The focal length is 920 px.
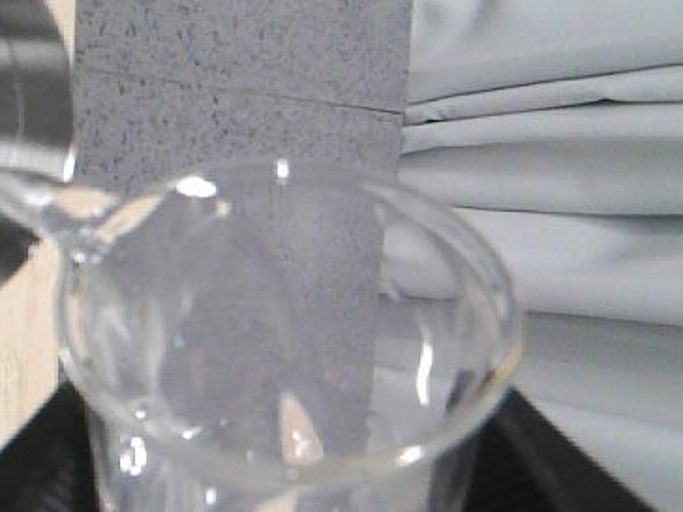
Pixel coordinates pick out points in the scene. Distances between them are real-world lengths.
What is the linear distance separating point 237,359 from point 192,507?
0.03m

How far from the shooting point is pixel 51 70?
5.06 inches

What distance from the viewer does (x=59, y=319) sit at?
0.11 m

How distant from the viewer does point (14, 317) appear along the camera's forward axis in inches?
11.53

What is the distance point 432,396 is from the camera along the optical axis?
124mm

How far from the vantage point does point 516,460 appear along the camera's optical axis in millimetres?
96

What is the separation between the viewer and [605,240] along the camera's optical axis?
557 millimetres

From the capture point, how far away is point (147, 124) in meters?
0.37

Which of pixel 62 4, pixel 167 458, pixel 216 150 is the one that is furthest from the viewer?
pixel 216 150

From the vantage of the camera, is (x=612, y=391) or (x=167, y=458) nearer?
(x=167, y=458)

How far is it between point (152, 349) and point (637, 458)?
1.549 feet

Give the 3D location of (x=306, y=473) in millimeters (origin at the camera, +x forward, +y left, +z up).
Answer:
(89, 3, -21)

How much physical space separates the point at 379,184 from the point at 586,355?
1.557 feet

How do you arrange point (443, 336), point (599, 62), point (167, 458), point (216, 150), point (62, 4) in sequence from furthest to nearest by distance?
point (599, 62) → point (216, 150) → point (62, 4) → point (443, 336) → point (167, 458)

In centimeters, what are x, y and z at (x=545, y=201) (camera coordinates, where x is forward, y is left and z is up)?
(56.9, -12.4, 3.4)

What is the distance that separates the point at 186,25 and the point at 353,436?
283mm

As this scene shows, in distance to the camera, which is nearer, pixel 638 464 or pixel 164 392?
pixel 164 392

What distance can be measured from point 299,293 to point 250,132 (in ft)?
1.05

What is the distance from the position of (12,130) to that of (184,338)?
4.3 cm

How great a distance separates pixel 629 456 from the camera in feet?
1.77

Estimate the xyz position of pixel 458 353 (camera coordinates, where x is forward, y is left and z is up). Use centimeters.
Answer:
(11.4, -1.4, -1.2)

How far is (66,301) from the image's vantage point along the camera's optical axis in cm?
10.8
